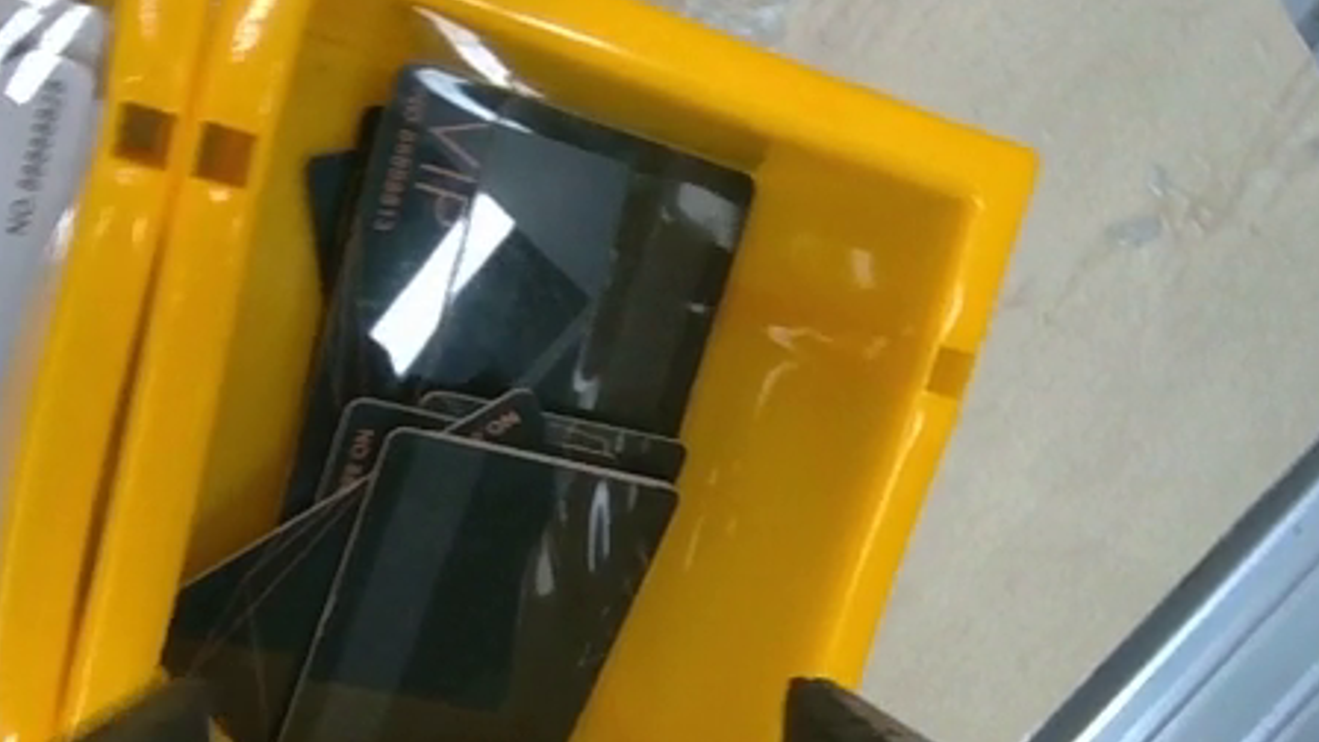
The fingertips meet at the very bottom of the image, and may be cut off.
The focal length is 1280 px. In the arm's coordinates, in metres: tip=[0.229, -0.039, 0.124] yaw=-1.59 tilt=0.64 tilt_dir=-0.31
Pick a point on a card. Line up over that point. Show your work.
Card: pixel (504, 543)
Where the gripper would land: (403, 545)
Offset right in the image ≈ 0.019 m
Offset up in the image ≈ -0.002 m
Image right, in the arm's axes = (cos(yaw), sin(yaw)) = (cos(-1.59), sin(-1.59)) = (-0.019, -1.000)
Image up, in the arm's axes = (-sin(yaw), cos(yaw)) = (1.000, -0.019)
Move = offset right × image right + offset up × image up = 0.019 × (-0.019, -1.000) + (-0.002) × (1.000, -0.019) = (-0.002, -0.019) m
New position = tip + move = (0.229, -0.039) + (-0.002, -0.019) = (0.227, -0.058) m
Length of the move = √((-0.002)² + (-0.019)²) = 0.019 m
Already lined up (within 0.02 m)? 0.019 < 0.02, so yes
